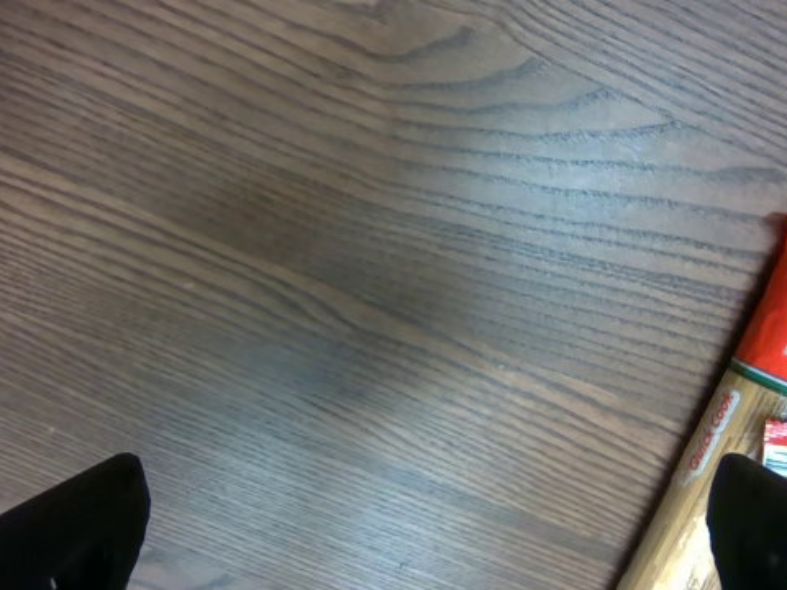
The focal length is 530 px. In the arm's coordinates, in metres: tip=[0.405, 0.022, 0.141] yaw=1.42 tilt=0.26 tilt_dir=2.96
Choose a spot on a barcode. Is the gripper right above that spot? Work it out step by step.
Barcode: pixel (784, 458)
Going straight down, the gripper lands at: (416, 308)
Offset right in the image ≈ 0.149 m
Offset up in the image ≈ -0.051 m
Image right, in the arm's axes = (cos(yaw), sin(yaw)) = (cos(1.42), sin(1.42)) = (0.150, 0.989)
Image up, in the arm's axes = (-sin(yaw), cos(yaw)) = (-0.989, 0.150)
Move = offset right × image right + offset up × image up = 0.149 × (0.150, 0.989) + (-0.051) × (-0.989, 0.150) = (0.073, 0.140) m
Target = tip + move = (0.405, 0.022) + (0.073, 0.140) = (0.478, 0.162) m
Distance to move = √(0.073² + 0.140²) = 0.158 m
Lined up (within 0.02 m)? 0.158 ≥ 0.02, so no
